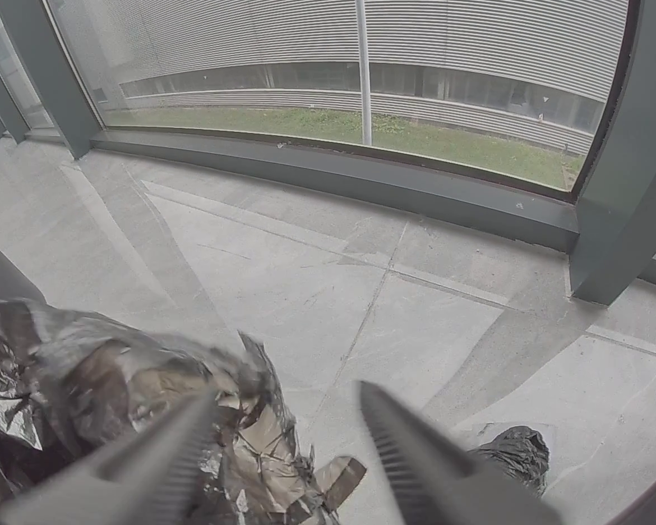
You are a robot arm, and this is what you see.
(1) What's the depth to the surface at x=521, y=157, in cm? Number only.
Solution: 39.4
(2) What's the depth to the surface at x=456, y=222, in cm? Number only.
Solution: 44.4
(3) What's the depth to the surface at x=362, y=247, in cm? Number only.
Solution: 43.6
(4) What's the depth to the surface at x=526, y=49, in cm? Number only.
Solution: 27.7
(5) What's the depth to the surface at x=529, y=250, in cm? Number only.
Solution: 40.1
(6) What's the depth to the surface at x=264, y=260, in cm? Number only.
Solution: 43.3
